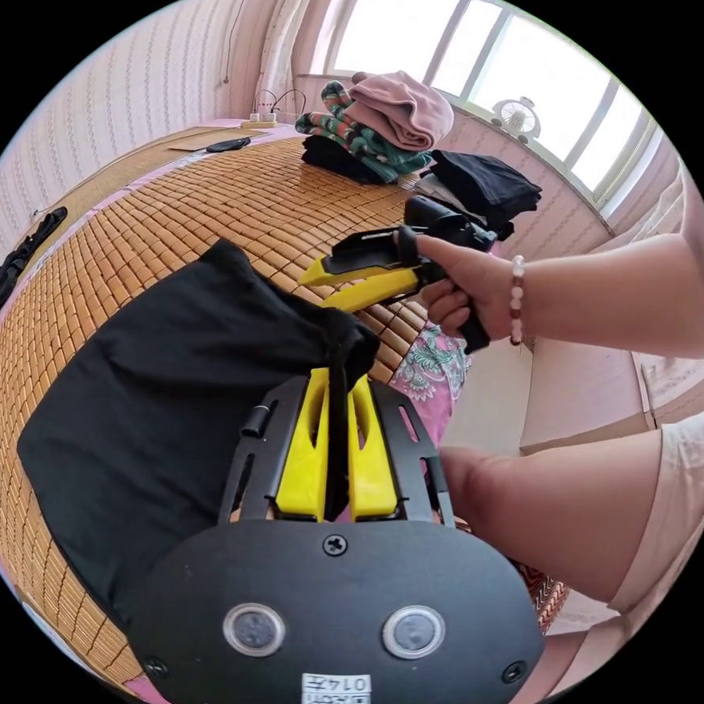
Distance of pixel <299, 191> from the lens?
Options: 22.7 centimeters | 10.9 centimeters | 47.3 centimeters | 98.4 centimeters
47.3 centimeters
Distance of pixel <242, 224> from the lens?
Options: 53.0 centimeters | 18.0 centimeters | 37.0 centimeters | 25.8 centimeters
37.0 centimeters
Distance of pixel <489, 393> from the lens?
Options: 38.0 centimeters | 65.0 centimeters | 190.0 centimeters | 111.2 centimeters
111.2 centimeters
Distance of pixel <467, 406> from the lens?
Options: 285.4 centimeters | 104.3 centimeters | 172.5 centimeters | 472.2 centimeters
104.3 centimeters
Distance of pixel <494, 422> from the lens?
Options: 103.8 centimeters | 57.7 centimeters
103.8 centimeters
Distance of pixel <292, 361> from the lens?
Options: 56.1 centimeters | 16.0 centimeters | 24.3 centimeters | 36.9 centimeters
24.3 centimeters
